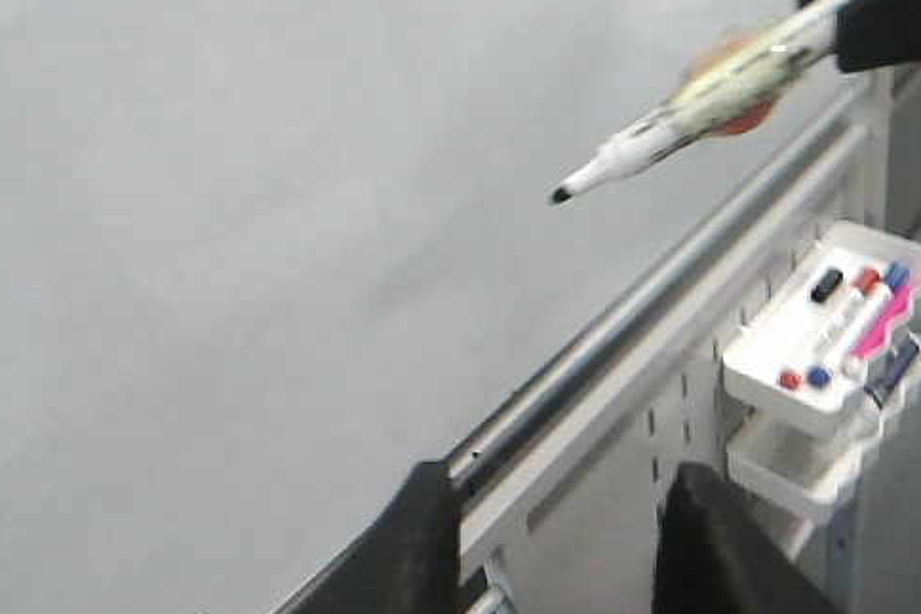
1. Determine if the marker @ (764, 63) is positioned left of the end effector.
No.
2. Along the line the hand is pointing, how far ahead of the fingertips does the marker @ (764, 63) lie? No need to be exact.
17cm.
